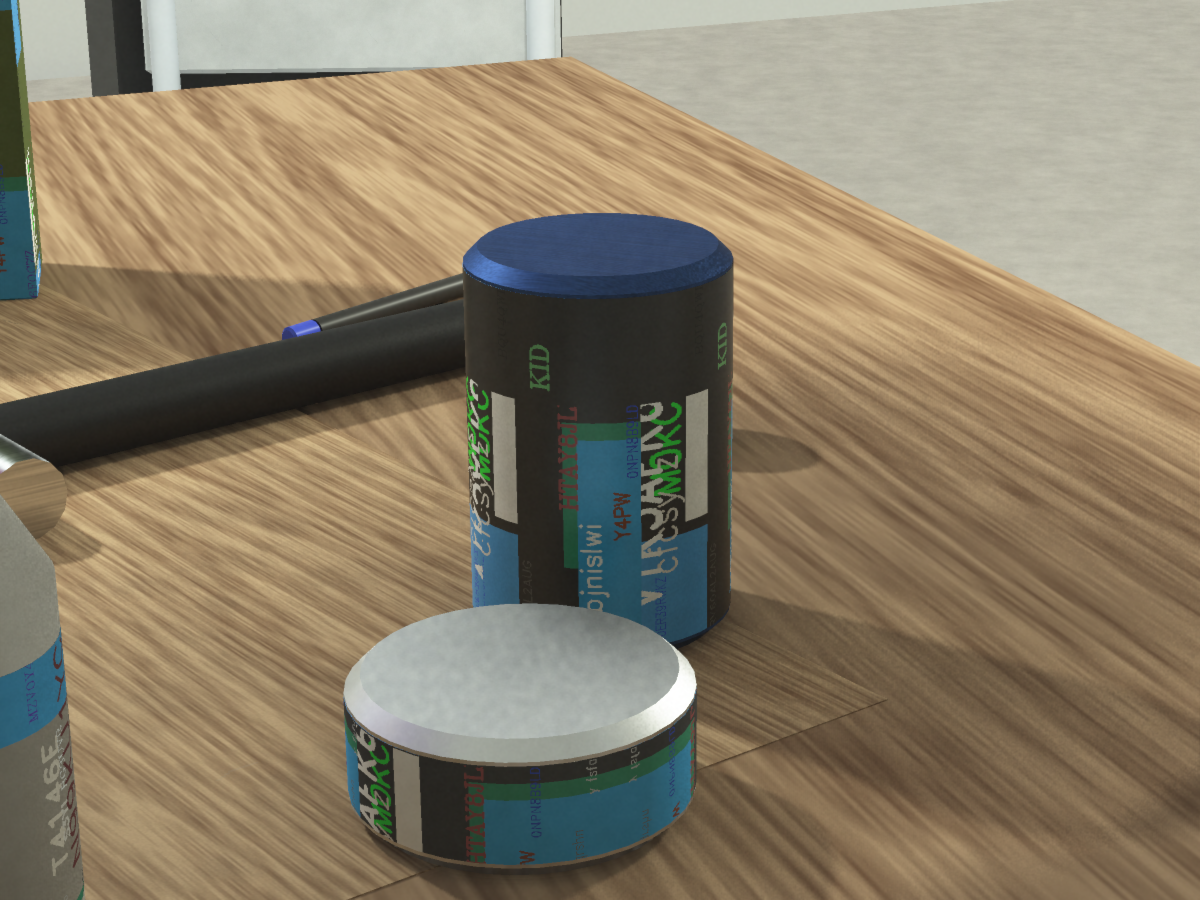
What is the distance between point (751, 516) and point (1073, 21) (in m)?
5.14

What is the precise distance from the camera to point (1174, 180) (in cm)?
427.6

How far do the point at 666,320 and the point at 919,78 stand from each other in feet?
15.00

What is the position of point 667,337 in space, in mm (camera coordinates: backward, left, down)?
(-654, -18, -30)

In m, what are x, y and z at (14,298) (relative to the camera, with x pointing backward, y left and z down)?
(-1.024, 0.241, -0.062)

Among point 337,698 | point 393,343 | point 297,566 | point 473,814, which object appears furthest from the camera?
point 393,343

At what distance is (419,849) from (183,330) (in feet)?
1.47

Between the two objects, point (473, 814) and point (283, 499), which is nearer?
point (473, 814)

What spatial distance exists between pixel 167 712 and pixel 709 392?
0.550ft

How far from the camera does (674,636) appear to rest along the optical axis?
2.246ft

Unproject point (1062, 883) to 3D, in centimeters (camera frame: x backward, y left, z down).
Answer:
(-56.9, -10.6, 9.9)

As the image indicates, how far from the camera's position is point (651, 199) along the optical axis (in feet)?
3.85

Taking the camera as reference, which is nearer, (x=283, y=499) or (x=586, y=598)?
(x=586, y=598)

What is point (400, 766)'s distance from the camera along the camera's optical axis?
1.874 ft

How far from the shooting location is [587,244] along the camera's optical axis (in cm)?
67.7

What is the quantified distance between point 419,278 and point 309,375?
0.18 m

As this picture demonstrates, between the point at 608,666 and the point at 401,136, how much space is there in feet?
2.45

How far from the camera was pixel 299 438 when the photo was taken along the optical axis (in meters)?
0.86

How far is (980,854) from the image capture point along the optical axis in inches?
22.93

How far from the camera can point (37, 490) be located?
77.0 cm

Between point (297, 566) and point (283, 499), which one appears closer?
point (297, 566)

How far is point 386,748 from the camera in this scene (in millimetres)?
573

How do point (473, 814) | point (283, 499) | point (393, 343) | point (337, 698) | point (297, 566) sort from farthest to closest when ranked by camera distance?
1. point (393, 343)
2. point (283, 499)
3. point (297, 566)
4. point (337, 698)
5. point (473, 814)
